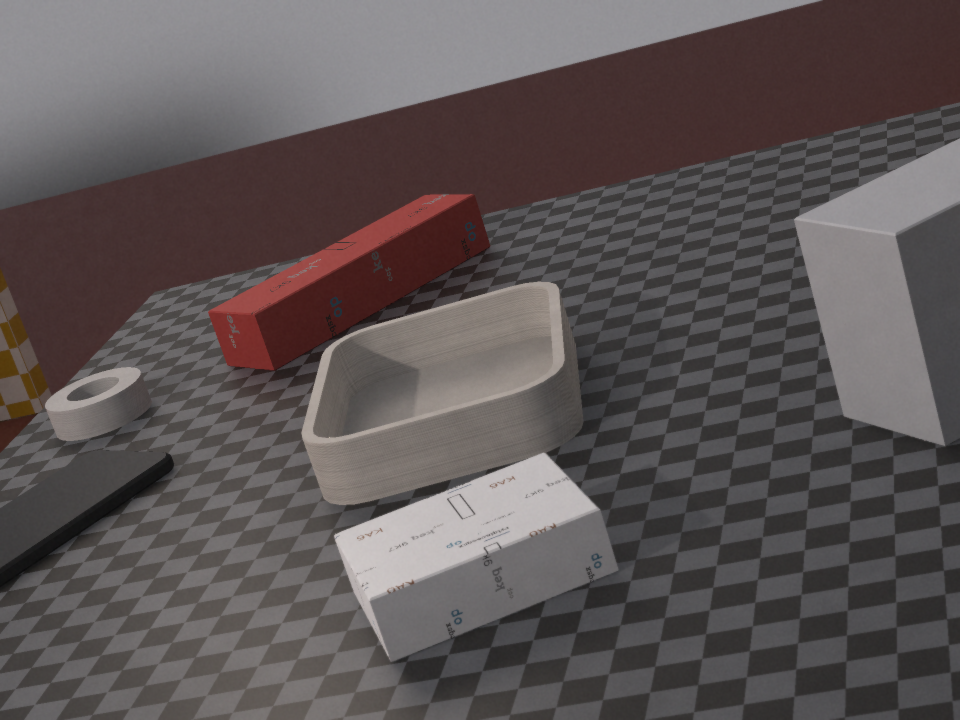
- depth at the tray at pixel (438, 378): 1.017 meters
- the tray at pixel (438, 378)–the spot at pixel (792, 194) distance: 0.264 meters
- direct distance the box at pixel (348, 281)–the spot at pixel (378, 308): 0.028 meters
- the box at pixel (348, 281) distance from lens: 1.153 meters
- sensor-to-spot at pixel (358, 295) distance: 1.159 meters
